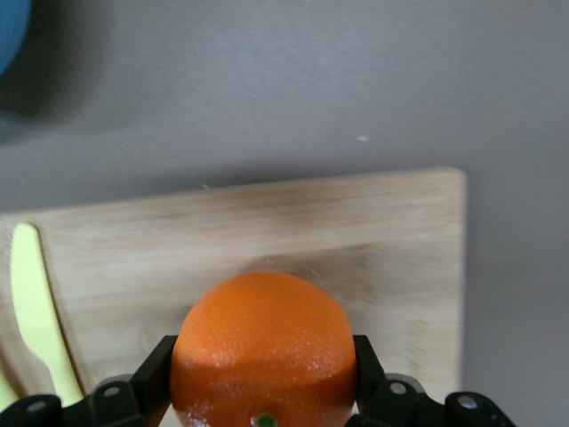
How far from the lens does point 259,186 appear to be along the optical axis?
0.180m

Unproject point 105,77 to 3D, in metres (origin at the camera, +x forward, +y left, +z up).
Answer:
(0.172, 0.092, 0.070)

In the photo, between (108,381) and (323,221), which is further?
(323,221)

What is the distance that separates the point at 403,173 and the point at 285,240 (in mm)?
71

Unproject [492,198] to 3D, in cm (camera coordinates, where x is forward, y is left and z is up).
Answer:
(19.3, -11.6, 1.0)

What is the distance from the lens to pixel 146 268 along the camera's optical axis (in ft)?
0.601

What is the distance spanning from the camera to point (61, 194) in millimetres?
186

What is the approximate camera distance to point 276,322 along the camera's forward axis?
119 millimetres

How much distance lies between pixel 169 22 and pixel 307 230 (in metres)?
0.124

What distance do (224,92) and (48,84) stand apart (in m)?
0.088

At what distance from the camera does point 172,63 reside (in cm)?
17.2

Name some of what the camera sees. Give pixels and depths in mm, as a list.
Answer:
- orange (264, 351): 114 mm

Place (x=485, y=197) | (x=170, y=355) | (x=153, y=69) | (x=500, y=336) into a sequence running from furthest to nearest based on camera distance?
(x=500, y=336) > (x=485, y=197) > (x=153, y=69) > (x=170, y=355)

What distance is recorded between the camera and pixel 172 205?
0.176 metres

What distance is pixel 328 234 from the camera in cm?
18.1

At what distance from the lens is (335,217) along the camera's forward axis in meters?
0.180

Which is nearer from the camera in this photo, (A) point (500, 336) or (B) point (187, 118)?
(B) point (187, 118)

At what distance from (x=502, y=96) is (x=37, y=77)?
239mm
